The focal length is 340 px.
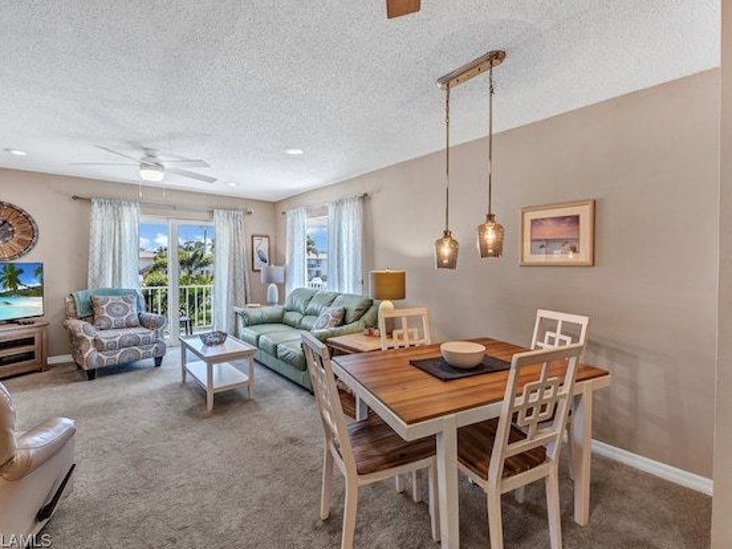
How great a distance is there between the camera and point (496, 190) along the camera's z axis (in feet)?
9.74

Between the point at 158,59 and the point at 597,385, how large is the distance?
2984mm

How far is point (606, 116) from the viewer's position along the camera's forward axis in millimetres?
2286

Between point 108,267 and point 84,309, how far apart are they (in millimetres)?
716

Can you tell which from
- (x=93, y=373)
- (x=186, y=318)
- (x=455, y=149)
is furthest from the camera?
(x=186, y=318)

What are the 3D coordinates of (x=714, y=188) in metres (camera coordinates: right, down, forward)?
(2.02, -0.49, 1.87)

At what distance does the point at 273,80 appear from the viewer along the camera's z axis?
2.18m

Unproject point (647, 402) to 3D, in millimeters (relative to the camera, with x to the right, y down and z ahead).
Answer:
(1864, 845, 2160)

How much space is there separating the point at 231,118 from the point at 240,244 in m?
3.53

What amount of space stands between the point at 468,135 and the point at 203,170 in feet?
10.8

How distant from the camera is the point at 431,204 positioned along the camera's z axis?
362cm

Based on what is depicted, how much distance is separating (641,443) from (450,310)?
70.0 inches

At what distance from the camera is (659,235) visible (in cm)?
208

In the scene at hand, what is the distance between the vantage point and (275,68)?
2.04m

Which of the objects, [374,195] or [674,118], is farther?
[374,195]

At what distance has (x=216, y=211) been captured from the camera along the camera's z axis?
231 inches

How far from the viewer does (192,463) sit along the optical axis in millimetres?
2428

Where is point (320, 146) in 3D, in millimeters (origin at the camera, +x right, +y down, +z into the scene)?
(-443, -1271, 3429)

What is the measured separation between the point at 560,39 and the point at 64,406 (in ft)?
15.9

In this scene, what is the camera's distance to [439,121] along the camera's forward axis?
2.75 m

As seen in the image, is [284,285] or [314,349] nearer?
[314,349]

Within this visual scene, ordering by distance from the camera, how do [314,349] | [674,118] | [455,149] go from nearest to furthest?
1. [314,349]
2. [674,118]
3. [455,149]
